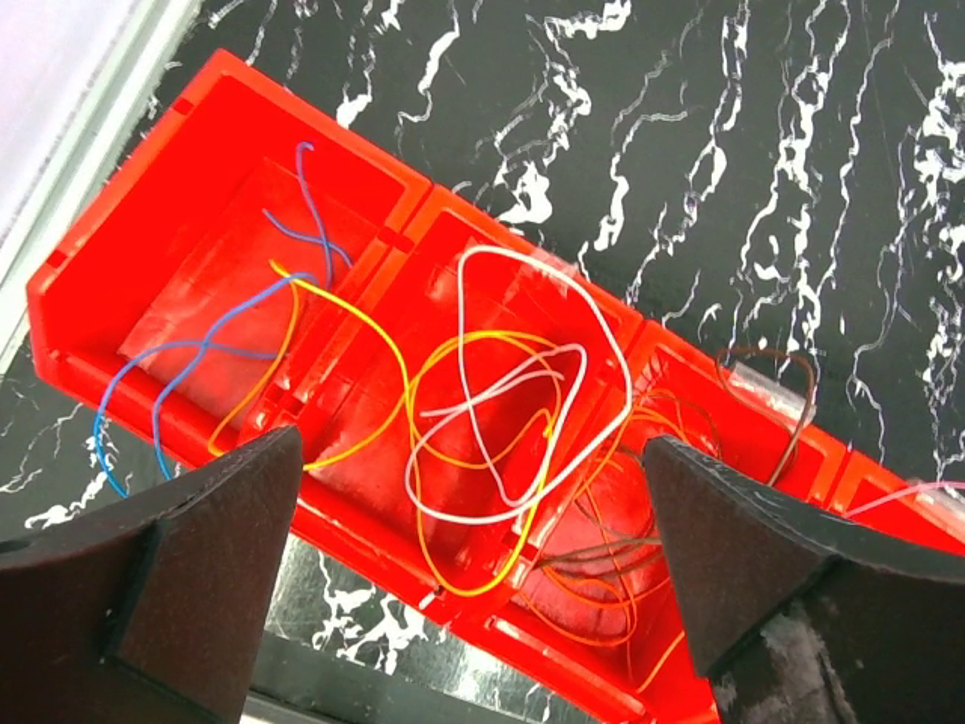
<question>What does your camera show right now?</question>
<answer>I see a row of red plastic bins holding colourful strings or cables on a black surface with white marble veining, with two dark gripper fingers in the foreground.</answer>
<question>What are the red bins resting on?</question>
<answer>They are resting on a black surface with white marble-like veins.</answer>
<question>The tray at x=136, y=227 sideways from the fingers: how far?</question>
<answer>Left by 166 mm.</answer>
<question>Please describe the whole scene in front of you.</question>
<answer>A row of joined red bins runs diagonally across a black, white-veined surface. Thin flexible strands in blue, yellow, white, orange and brown lie in and across the bins, and a bit of pink strand shows at the right edge. My two dark gripper fingers reach in from the lower left and lower right, and a pale, whitish area fills the upper left corner.</answer>
